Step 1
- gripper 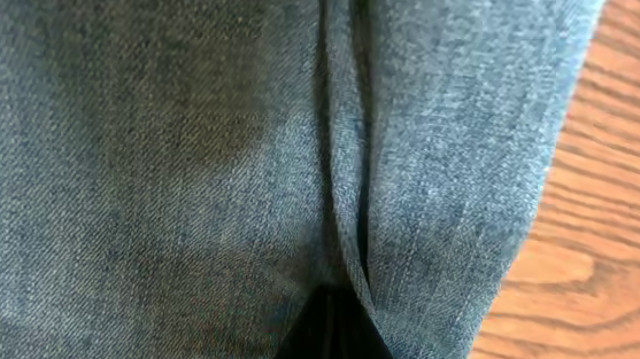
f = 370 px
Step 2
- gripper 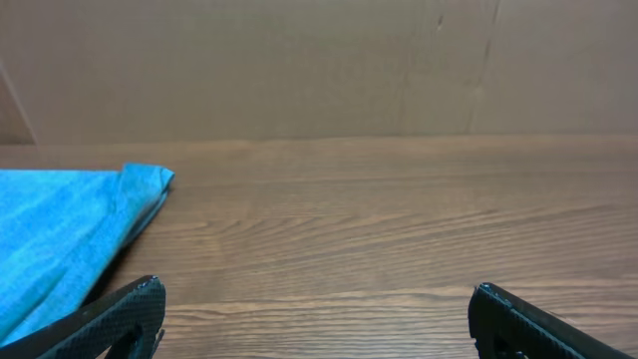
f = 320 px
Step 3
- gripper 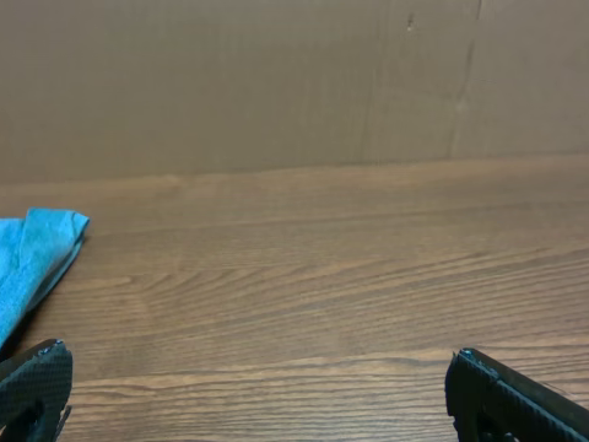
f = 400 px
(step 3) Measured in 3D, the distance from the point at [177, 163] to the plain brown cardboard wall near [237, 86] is 15 cm.
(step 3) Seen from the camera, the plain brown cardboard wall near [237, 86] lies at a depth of 56 cm.
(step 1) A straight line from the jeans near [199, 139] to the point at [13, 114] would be 4 cm long.
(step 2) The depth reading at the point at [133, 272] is 32 cm.
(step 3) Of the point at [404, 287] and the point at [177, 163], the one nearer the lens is the point at [404, 287].
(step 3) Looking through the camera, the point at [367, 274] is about 40 cm away.
